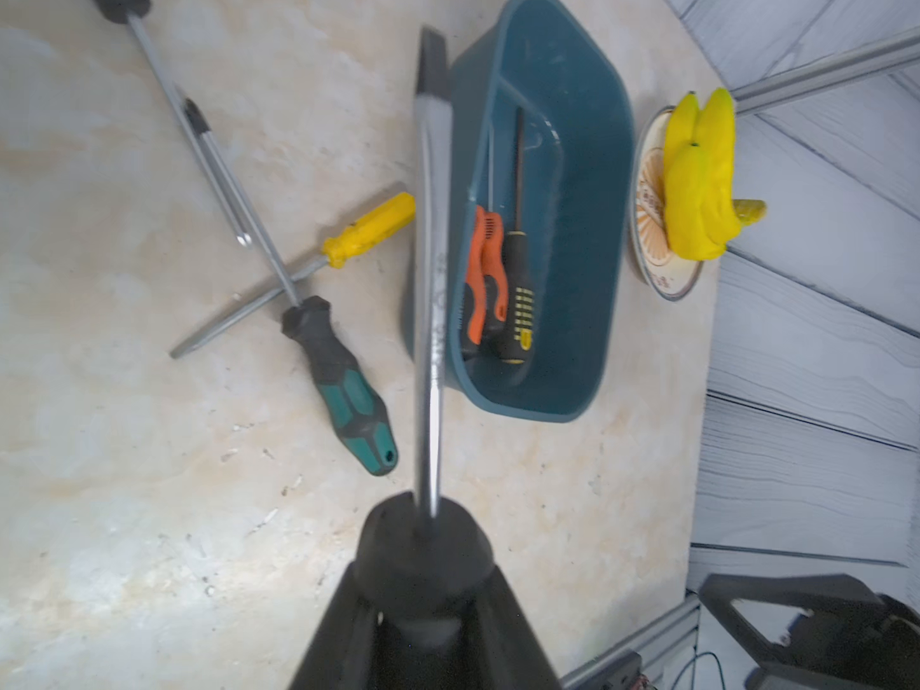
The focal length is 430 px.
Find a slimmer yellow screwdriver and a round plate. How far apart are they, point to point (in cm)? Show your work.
Slimmer yellow screwdriver: at (393, 214), depth: about 26.0 cm
Round plate: at (669, 272), depth: about 50.9 cm
Offset across the image: about 31.9 cm
Depth offset = 50.9 - 26.0 = 24.9 cm
Total distance = sqrt(offset across the image^2 + depth offset^2) = sqrt(31.9^2 + 24.9^2) = 40.5 cm
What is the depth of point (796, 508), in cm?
59.2
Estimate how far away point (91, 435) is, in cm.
18.7
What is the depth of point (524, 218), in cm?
35.3
